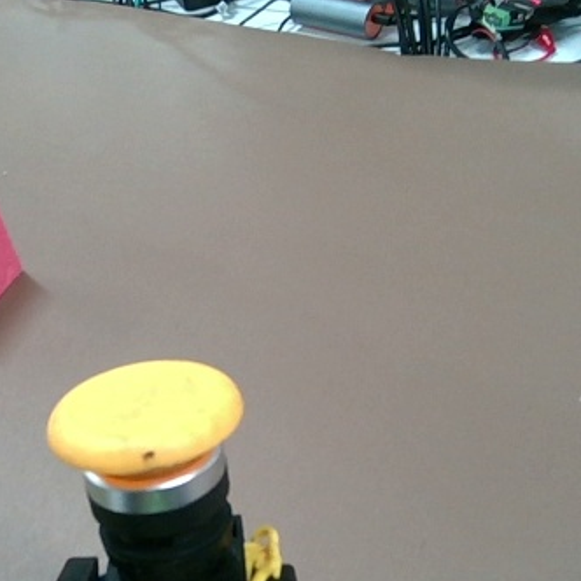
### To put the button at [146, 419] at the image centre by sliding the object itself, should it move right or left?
right

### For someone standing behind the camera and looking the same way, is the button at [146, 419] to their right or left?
left

